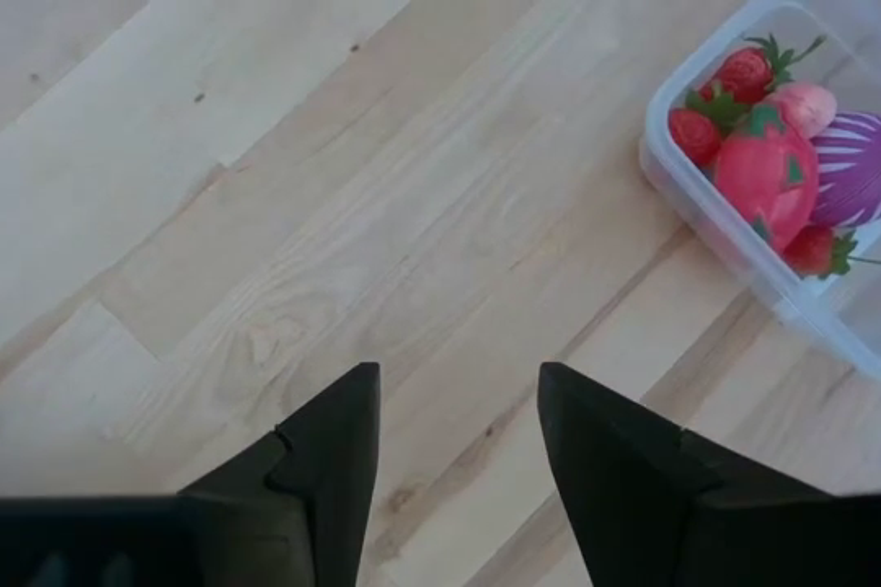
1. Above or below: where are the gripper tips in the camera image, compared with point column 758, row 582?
above
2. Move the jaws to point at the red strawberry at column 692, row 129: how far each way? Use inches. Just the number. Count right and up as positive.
4.8, 1.8
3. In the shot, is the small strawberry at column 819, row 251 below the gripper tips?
no
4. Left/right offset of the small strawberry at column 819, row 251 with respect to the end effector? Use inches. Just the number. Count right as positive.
7.5
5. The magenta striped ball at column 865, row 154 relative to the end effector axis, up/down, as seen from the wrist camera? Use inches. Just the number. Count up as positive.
1.4
